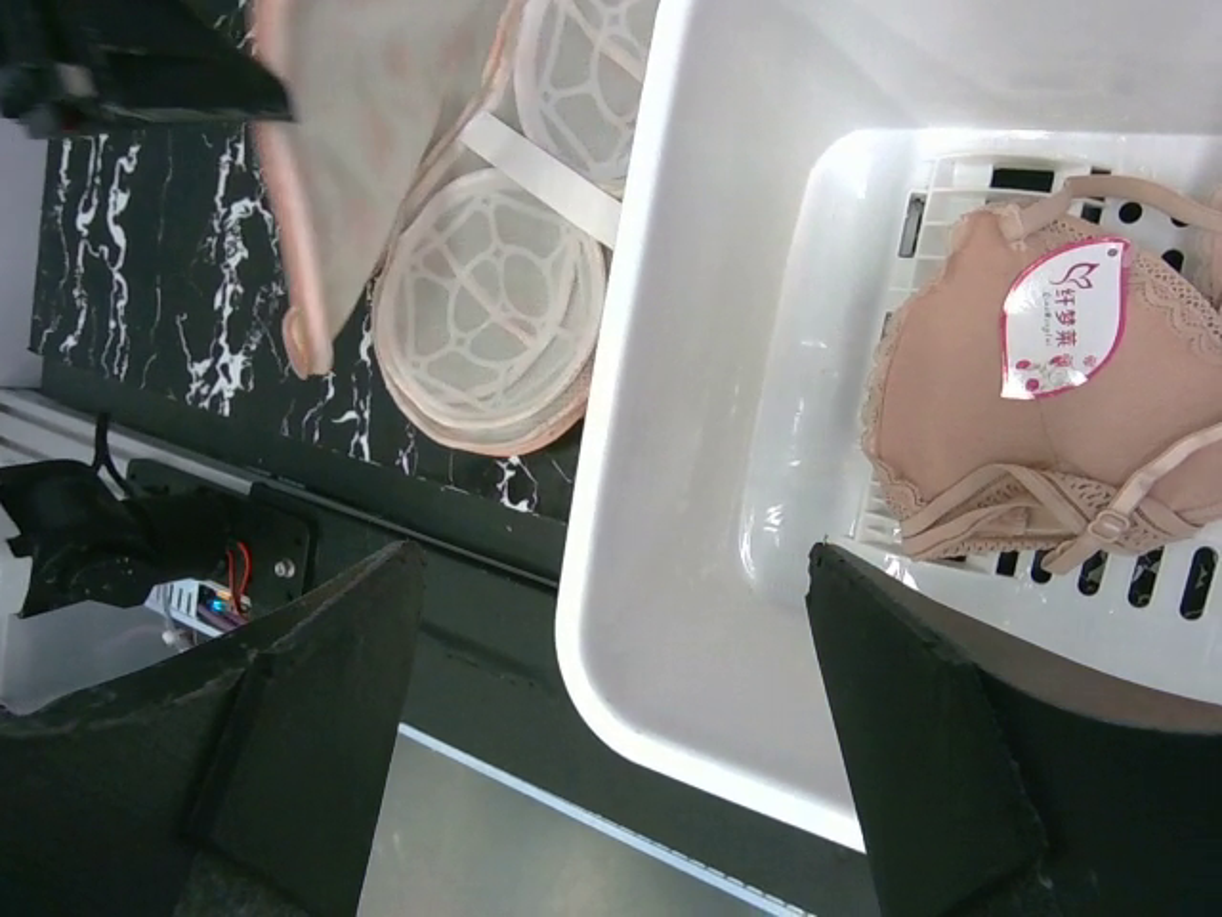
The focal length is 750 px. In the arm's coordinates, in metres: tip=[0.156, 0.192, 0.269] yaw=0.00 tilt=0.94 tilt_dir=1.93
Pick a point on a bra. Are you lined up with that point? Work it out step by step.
Bra: pixel (1043, 402)
Where the gripper would land if lowered vertically: (825, 502)
Error right in the picture ≈ 0.089 m
Error up in the picture ≈ 0.042 m
Picture right, in the arm's axes = (cos(yaw), sin(yaw)) = (cos(0.00), sin(0.00)) = (1.000, 0.000)
Picture up, in the arm's axes = (-sin(yaw), cos(yaw)) = (0.000, 1.000)
Move = error right × picture right + error up × picture up = 0.089 × (1.000, 0.000) + 0.042 × (0.000, 1.000) = (0.089, 0.042) m
New position = tip + move = (0.156, 0.192) + (0.089, 0.042) = (0.245, 0.234) m
Length of the move = √(0.089² + 0.042²) = 0.098 m
Lined up (within 0.02 m)? 0.098 ≥ 0.02, so no
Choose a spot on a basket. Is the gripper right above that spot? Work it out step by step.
Basket: pixel (707, 383)
Where the gripper would land if lowered vertically: (825, 502)
Error right in the picture ≈ -0.033 m
Error up in the picture ≈ 0.051 m
Picture right, in the arm's axes = (cos(yaw), sin(yaw)) = (cos(0.00), sin(0.00)) = (1.000, 0.000)
Picture up, in the arm's axes = (-sin(yaw), cos(yaw)) = (0.000, 1.000)
Move = error right × picture right + error up × picture up = -0.033 × (1.000, 0.000) + 0.051 × (0.000, 1.000) = (-0.033, 0.051) m
New position = tip + move = (0.156, 0.192) + (-0.033, 0.051) = (0.123, 0.243) m
Length of the move = √((-0.033)² + 0.051²) = 0.061 m
Lined up (within 0.02 m)? 0.061 ≥ 0.02, so no
